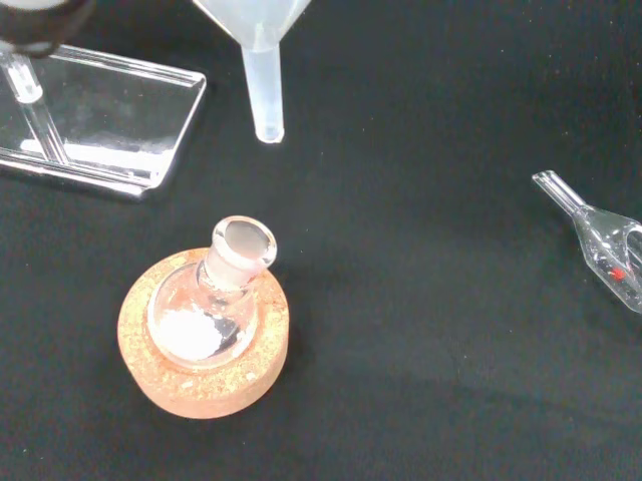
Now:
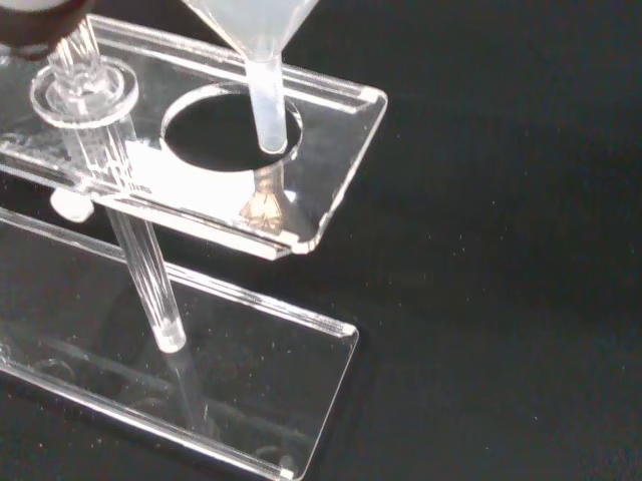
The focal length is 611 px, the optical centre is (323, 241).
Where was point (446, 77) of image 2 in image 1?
out of view
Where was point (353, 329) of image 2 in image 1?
[202, 76]
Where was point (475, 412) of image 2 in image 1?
[310, 131]
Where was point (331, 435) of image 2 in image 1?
[183, 155]
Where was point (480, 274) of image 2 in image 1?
[319, 33]
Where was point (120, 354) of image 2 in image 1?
out of view
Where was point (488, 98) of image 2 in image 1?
out of view
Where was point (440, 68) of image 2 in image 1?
out of view
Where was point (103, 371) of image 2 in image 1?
out of view
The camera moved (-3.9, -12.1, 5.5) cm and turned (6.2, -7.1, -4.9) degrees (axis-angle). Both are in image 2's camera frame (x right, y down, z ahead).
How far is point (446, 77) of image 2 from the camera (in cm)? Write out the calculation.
Same point in image 1: out of view, so can't triangulate
Estimated depth ≈ 52.8 cm
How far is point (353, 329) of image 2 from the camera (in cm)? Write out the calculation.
Same point in image 1: (202, 76)
Lens distortion: small
With the camera's turn undone = (202, 76) rotated by (-6.2, 7.1, 4.9) degrees = (292, 141)
Parallax in y = 141 - 329 = -188 px
Pixels from centre = 141 - 241 = -100 px
Depth = (focal length * move down - pixels from centre * move ahead) / parallax = (611 * (-12.1) - (-100) * 5.5) / (-188) = (-7393.1 - (-550)) / (-188) = -6843.1 / (-188) = 36.4 cm
